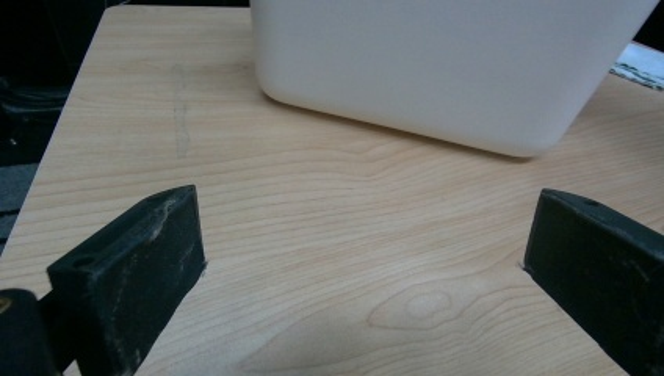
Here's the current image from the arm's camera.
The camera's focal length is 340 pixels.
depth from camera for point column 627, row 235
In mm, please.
The camera is 65 mm from point column 627, row 235.

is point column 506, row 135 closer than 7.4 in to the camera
no

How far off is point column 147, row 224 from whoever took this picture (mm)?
Point column 147, row 224 sits about 69 mm away.

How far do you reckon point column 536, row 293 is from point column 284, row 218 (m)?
Somewhere around 0.140 m.

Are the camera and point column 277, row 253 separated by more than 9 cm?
yes

